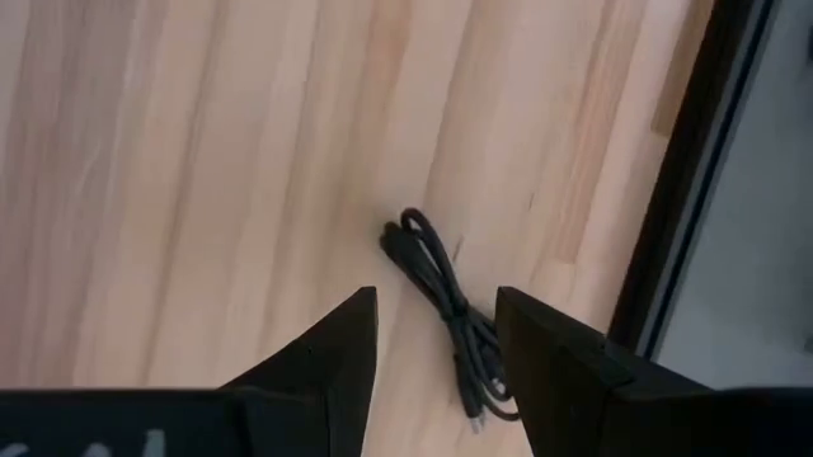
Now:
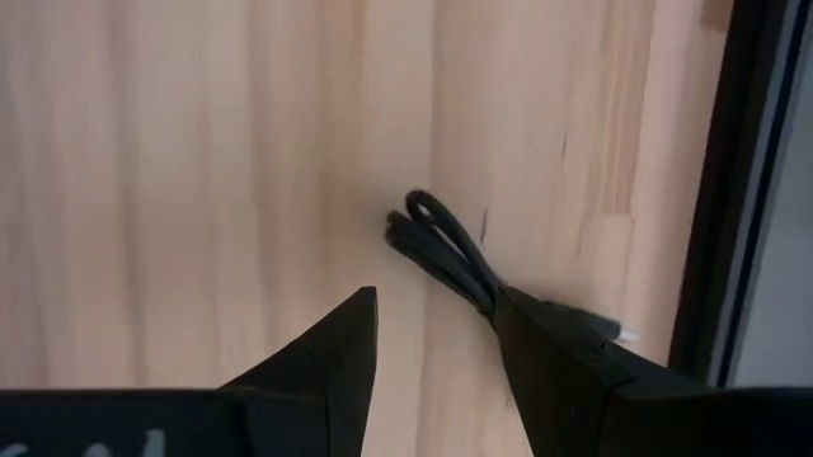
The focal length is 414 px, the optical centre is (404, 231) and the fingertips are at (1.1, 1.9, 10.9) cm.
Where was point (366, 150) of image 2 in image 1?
[379, 166]
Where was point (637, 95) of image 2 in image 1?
[596, 168]
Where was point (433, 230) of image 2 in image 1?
[418, 243]
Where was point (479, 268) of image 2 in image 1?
[449, 281]
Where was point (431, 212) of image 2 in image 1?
[420, 228]
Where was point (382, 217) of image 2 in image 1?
[380, 225]
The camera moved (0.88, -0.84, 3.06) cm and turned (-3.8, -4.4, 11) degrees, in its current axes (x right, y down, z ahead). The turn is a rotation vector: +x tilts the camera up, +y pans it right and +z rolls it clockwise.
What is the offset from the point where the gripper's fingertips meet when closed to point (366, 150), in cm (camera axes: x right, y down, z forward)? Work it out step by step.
Same point in image 1: (379, 166)
Lens distortion: small
Corrected for the turn = (379, 166) rotated by (3.8, 4.4, -11) degrees = (396, 141)
Parallax in x = 396 − 366 = 30 px
Pixels from centre = 396 − 404 = -8 px
Depth = (focal length × move right − pixels from centre × move ahead) ÷ parallax = (414 × 0.88 − (-8) × 3.06) ÷ 30 = (364.32 − (-24.48)) ÷ 30 = 388.8 ÷ 30 = 13.0 cm
Right of the camera = (x − centre x) × depth ÷ focal length = (366 − 404) × 13.0 ÷ 414 = -1.2 cm
Down from the camera = (y − centre y) × depth ÷ focal length = (150 − 231) × 13.0 ÷ 414 = -2.5 cm
From the fingertips = (right, down, depth) − fingertips = (-1.2, -2.5, 13.0) − (1.1, 1.9, 10.9) = (-2.3, -4.4, 2.1) cm
Between the fingers? no
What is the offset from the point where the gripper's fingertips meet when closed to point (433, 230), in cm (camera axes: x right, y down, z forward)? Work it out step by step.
Same point in image 1: (418, 243)
Lens distortion: small
Corrected for the turn = (418, 243) rotated by (3.8, 4.4, -11) degrees = (449, 210)
Parallax in y = 210 − 230 = -20 px
Pixels from centre = 210 − 231 = -21 px
Depth = (focal length × move down − pixels from centre × move ahead) ÷ parallax = (414 × (-0.84) − (-21) × 3.06) ÷ (-20) = (-347.76 − (-64.26)) ÷ (-20) = -283.5 ÷ (-20) = 14.2 cm
Right of the camera = (x − centre x) × depth ÷ focal length = (433 − 404) × 14.2 ÷ 414 = 1.0 cm
Down from the camera = (y − centre y) × depth ÷ focal length = (230 − 231) × 14.2 ÷ 414 = 0.0 cm
From the fingertips = (right, down, depth) − fingertips = (1.0, 0.0, 14.2) − (1.1, 1.9, 10.9) = (-0.1, -1.9, 3.3) cm
Between the fingers? no
